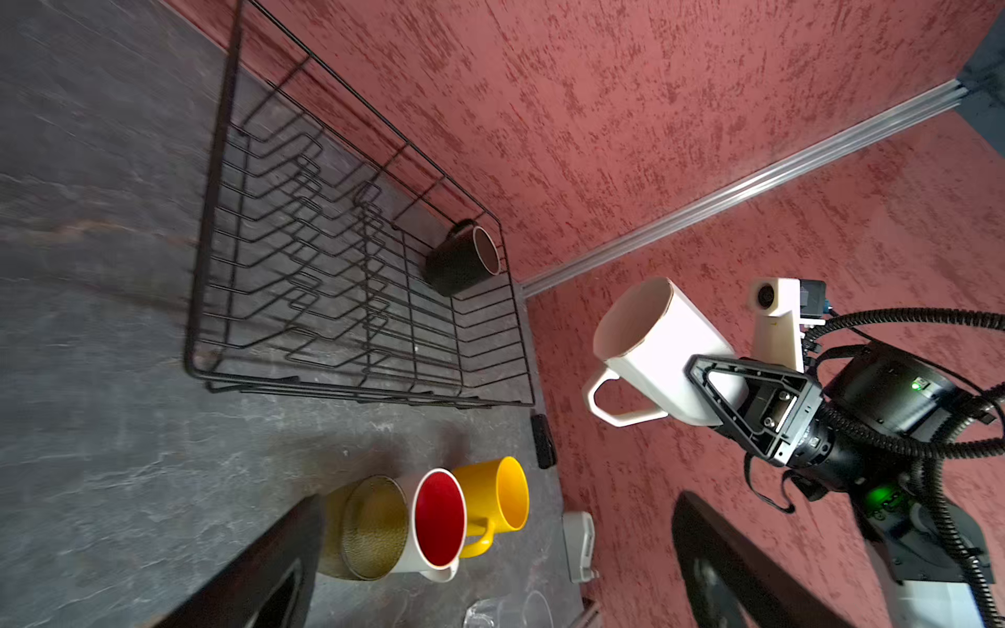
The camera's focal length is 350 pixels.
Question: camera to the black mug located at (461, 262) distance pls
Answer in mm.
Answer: 561

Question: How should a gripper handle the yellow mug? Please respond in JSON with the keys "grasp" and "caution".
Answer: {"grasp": "Hold it by the handle or close the jaws gently around the body.", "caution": "Avoid knocking the neighbouring cup and do not squeeze too hard, as the mug may be breakable."}

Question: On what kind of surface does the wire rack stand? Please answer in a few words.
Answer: A grey, stone-patterned surface

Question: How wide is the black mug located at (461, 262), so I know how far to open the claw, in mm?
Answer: 89

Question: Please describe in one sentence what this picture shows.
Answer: A robotic arm holds a white mug in its gripper near a reddish-pink wall, while a black wire rack containing a dark mug stands on a grey surface with several other cups beside it.

